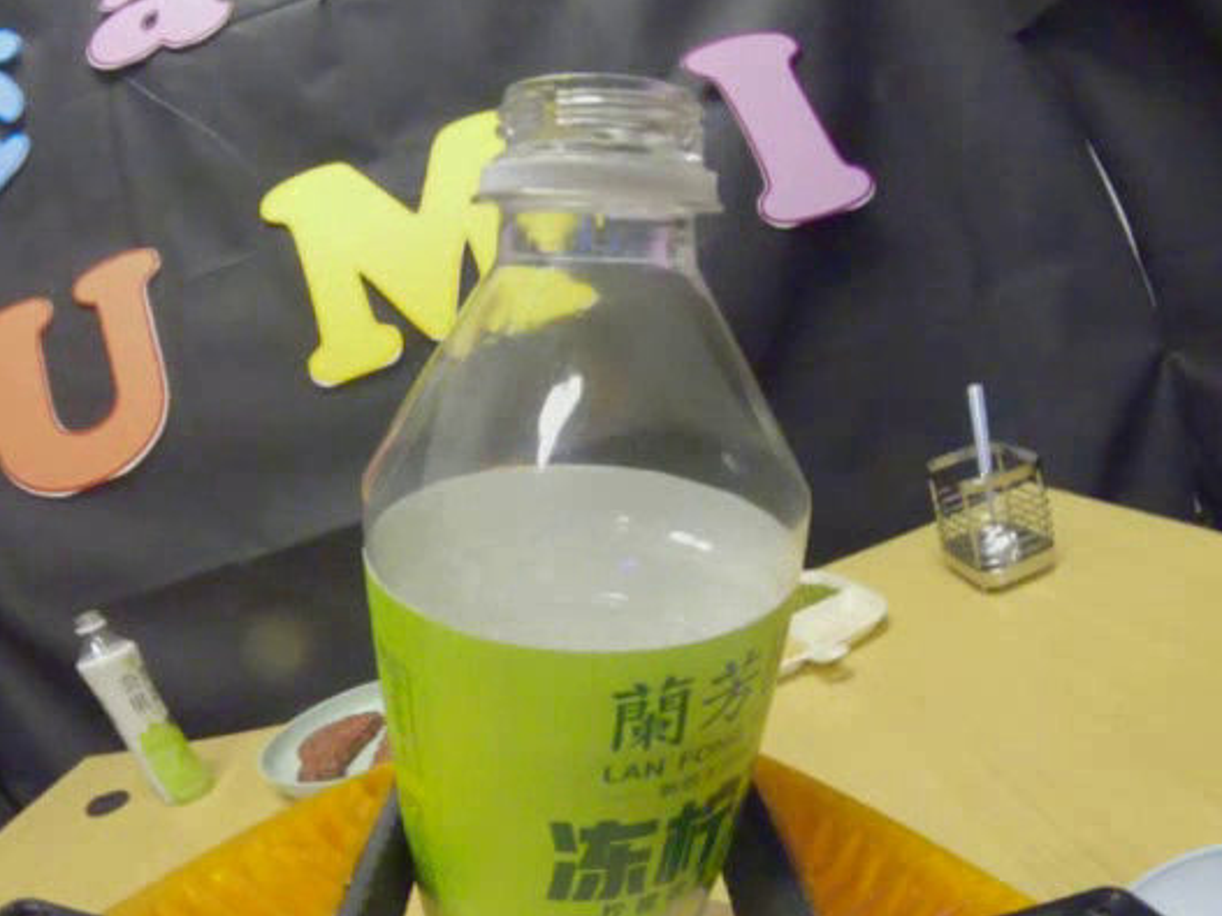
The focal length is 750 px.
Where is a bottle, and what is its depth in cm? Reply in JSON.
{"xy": [580, 497], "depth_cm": 8.6}
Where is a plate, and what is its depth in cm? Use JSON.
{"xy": [353, 701], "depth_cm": 64.7}
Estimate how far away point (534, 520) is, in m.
0.09
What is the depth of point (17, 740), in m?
0.70
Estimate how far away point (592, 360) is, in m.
0.09
